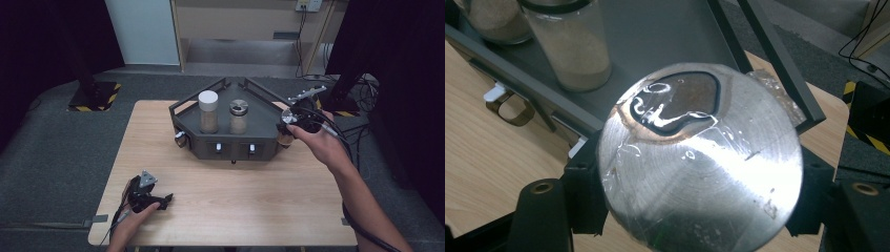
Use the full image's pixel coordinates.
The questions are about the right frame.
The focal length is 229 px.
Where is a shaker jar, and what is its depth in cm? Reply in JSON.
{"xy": [700, 162], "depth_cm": 6.8}
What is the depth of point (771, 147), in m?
0.068
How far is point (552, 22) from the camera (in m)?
0.162
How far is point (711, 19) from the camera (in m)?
0.302
